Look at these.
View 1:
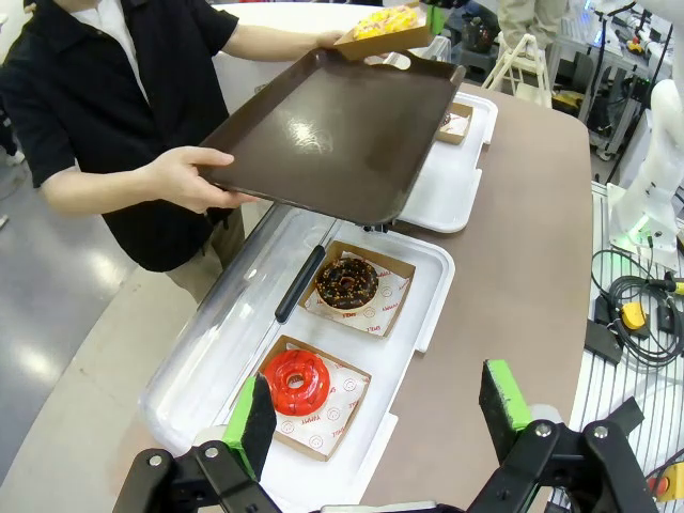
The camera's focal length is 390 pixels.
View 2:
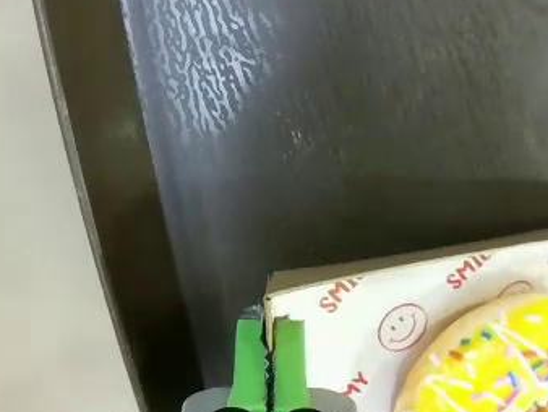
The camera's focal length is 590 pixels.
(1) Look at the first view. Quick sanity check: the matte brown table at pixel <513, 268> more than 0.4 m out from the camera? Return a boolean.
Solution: true
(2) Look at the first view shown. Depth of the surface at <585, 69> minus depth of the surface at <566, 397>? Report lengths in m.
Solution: 1.992
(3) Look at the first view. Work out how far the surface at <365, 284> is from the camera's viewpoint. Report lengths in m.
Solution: 0.595
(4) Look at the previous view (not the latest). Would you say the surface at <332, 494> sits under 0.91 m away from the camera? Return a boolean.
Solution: true
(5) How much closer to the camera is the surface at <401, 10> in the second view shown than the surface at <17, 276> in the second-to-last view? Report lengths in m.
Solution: 1.384
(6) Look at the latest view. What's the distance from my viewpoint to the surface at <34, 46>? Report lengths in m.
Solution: 0.385
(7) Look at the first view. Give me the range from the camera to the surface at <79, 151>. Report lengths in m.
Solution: 0.475
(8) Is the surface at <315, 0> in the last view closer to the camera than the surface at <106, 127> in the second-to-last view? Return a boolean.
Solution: true
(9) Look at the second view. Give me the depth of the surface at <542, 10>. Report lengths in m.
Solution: 0.364
